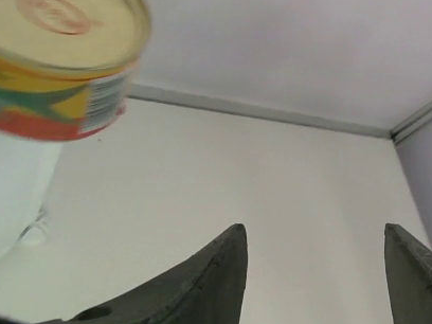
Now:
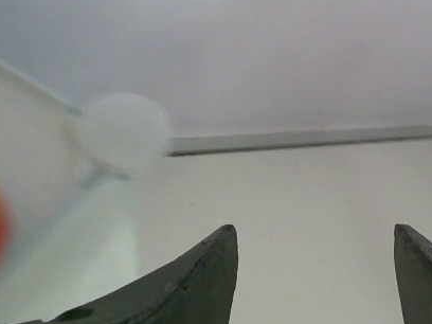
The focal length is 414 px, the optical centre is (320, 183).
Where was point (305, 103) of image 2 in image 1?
[226, 70]
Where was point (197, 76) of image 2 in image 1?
hidden
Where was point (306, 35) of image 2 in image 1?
[240, 3]
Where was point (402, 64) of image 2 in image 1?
[319, 54]
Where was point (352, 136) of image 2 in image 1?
[263, 113]
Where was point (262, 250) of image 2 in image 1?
[164, 196]
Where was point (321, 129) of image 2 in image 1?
[235, 101]
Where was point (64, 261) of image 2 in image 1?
out of view
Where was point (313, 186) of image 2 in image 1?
[221, 149]
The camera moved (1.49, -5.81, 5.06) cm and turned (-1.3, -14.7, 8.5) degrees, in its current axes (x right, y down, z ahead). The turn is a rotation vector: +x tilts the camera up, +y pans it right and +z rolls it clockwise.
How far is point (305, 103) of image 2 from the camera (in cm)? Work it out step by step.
Match in image 1: (226, 70)
Lens distortion: small
Corrected for the turn = (226, 70) rotated by (1.3, 14.7, -8.5) degrees = (317, 70)
Parallax in y = 70 - 103 = -33 px
Pixels from centre = 70 - 183 = -113 px
Depth = (focal length * move down - pixels from centre * move ahead) / parallax = (414 * (-5.81) - (-113) * 5.06) / (-33) = (-2405.34 - (-571.78)) / (-33) = -1833.56 / (-33) = 55.6 cm
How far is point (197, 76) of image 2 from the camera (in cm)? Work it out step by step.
Match in image 1: hidden, so can't triangulate
Depth ~ 46.0 cm
